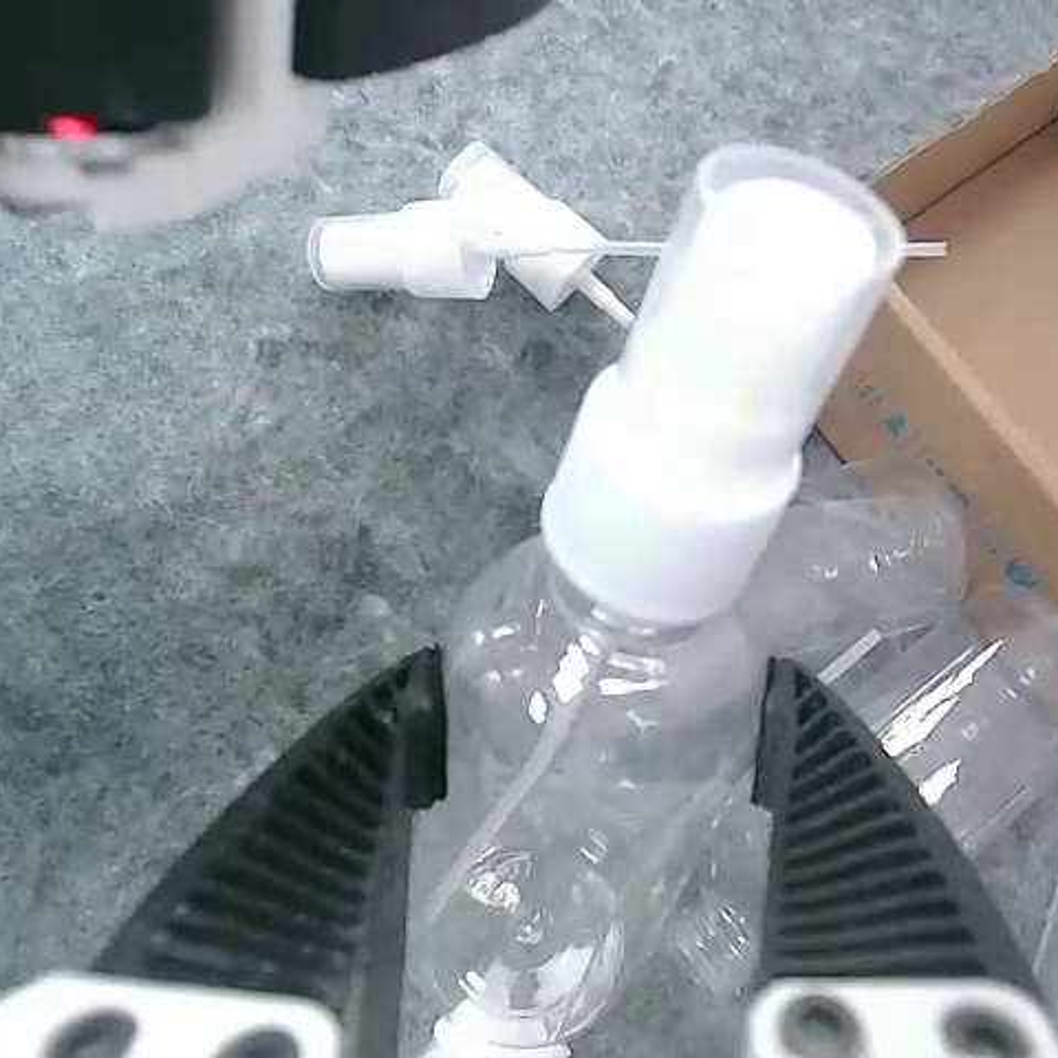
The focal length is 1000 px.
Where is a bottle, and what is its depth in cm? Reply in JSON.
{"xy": [602, 662], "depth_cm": 12.0}
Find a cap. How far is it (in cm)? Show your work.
Pixel: (411, 247)
Opposite edges: (307, 250), (477, 250)
Span in pixels = 477 - 307 = 170 px
Physical span ~ 4.2 cm
Distance from the camera = focal length * physical span / span in pixels = 1000 * 4.2 / 170 = 24.7 cm
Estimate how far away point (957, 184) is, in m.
0.301
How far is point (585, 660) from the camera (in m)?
0.121
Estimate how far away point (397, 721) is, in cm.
11.8
